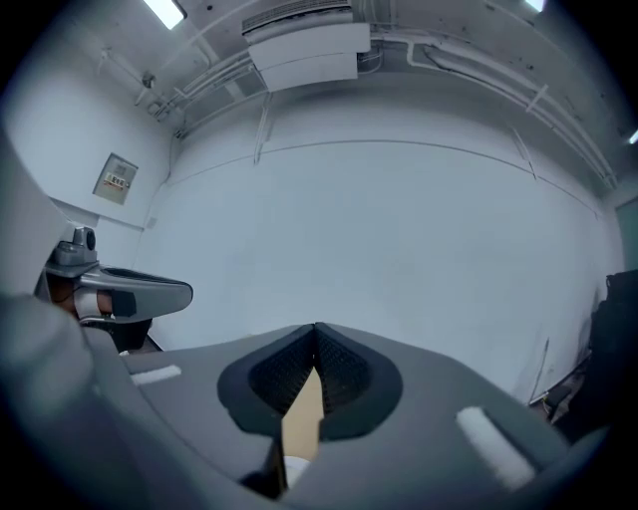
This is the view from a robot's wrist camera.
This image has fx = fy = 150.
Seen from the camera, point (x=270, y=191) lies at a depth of 37 inches.
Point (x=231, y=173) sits 42 inches from the camera.
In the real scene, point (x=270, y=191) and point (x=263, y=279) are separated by 22 inches, point to point.
